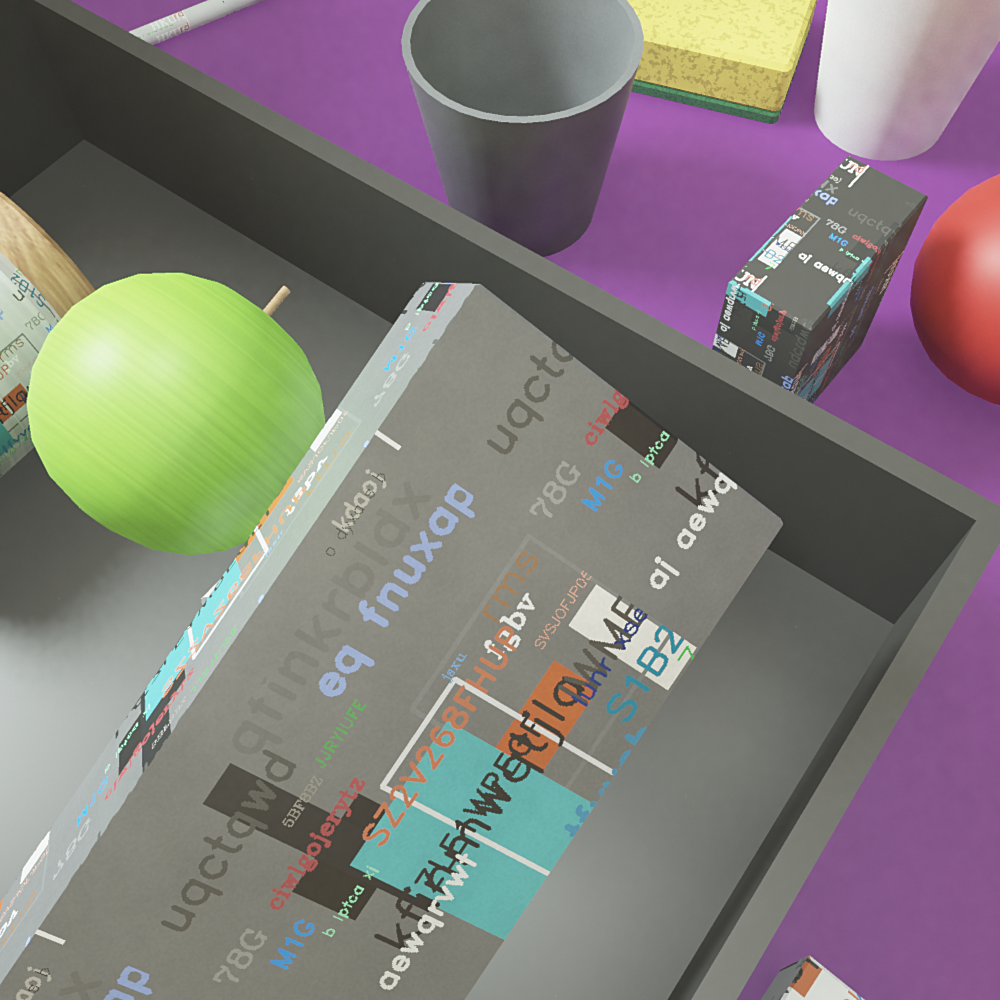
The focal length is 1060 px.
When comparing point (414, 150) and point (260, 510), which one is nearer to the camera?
point (260, 510)

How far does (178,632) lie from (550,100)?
0.834 feet

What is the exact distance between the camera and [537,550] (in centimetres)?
21.0

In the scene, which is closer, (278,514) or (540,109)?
(278,514)

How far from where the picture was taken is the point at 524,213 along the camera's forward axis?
39.8cm

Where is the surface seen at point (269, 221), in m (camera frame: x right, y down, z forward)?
(-0.089, -0.107, 0.410)

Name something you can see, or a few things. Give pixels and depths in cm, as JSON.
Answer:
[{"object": "box", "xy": [819, 280], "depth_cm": 31.9}]

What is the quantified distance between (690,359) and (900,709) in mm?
113

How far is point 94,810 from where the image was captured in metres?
0.207

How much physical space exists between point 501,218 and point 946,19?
0.569 feet

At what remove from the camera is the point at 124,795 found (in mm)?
195

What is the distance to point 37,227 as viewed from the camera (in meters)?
0.332

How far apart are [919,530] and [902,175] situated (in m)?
0.211

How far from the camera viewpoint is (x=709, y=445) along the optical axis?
0.335 meters

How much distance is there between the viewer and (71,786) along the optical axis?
0.325 meters

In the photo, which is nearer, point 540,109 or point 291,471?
point 291,471

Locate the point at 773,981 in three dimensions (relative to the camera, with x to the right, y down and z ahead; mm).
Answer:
(76, 134, 295)

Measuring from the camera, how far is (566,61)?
0.415m
